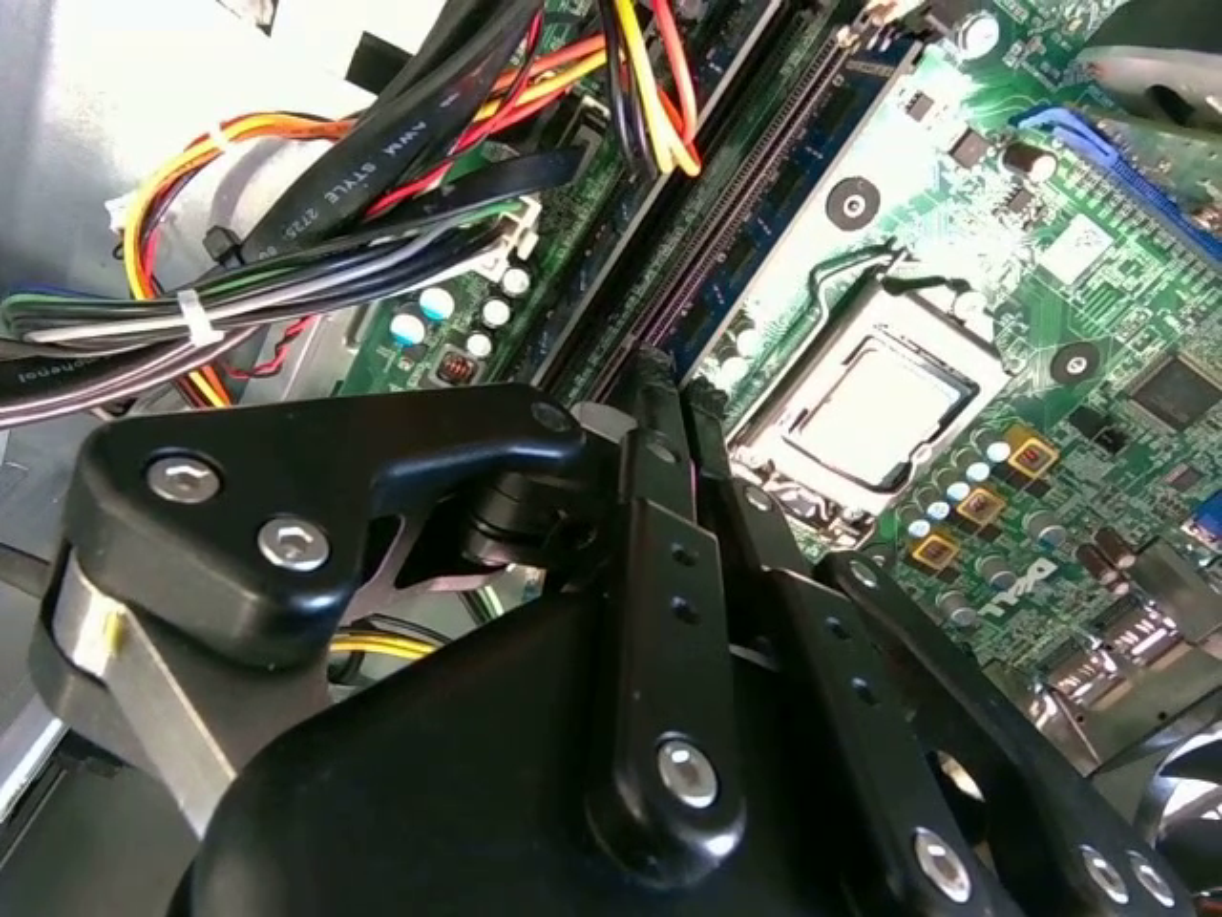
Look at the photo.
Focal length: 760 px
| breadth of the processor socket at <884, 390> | 5.5 cm |
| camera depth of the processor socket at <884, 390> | 18.6 cm |
